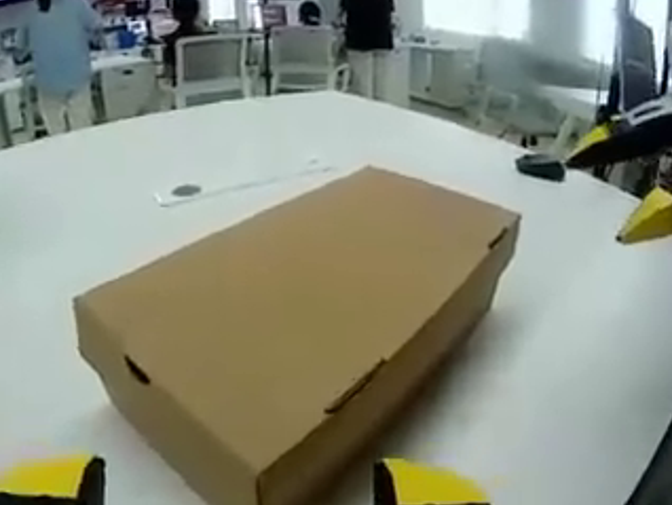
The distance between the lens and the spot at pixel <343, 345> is 20.7 cm.
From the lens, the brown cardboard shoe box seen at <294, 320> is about 22.1 cm away.
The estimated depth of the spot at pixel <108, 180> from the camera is 63.2 cm.
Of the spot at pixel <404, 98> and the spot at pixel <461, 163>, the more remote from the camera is the spot at pixel <404, 98>.
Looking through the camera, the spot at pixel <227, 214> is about 53.0 cm away.
